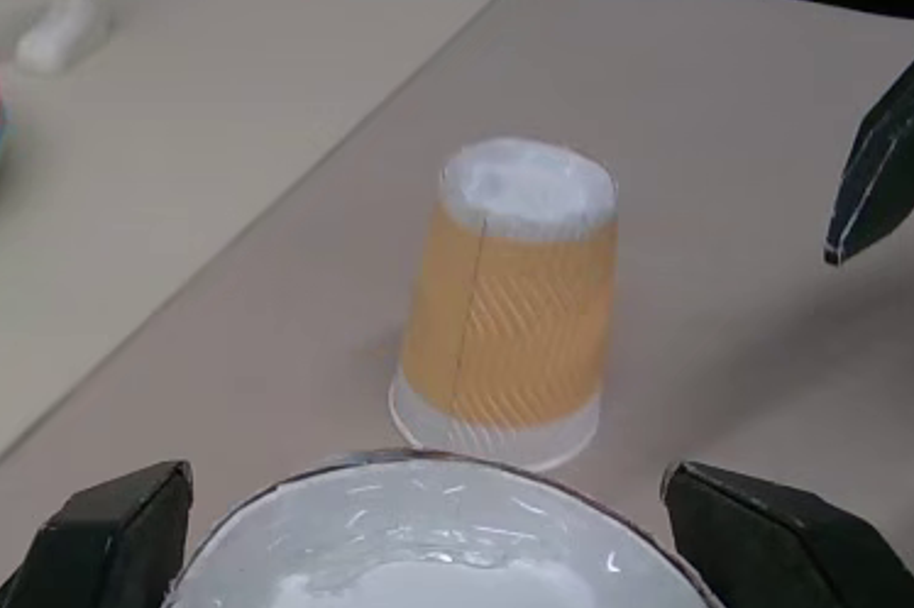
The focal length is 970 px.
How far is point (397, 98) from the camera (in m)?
0.528
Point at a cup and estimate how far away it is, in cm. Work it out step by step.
Location: (499, 377)
Edges: (418, 282), (609, 321)
Apparent span = √((609 - 418)² + (321 - 282)²) = 195 px
Actual span ≈ 5.9 cm
Depth = focal length × actual span / apparent span = 970 × 5.9 / 195 = 29.3 cm
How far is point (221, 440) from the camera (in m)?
0.319
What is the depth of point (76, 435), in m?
0.320
